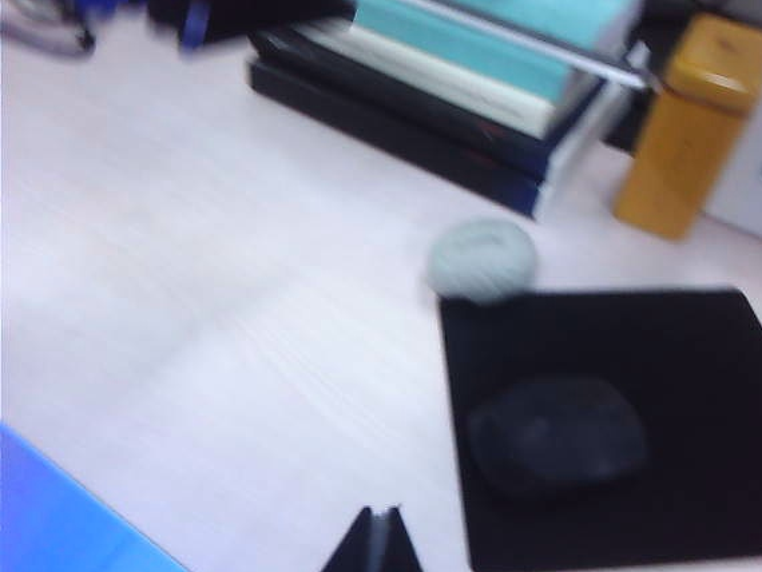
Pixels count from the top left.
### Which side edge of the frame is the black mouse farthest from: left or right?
left

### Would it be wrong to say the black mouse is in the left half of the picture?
yes

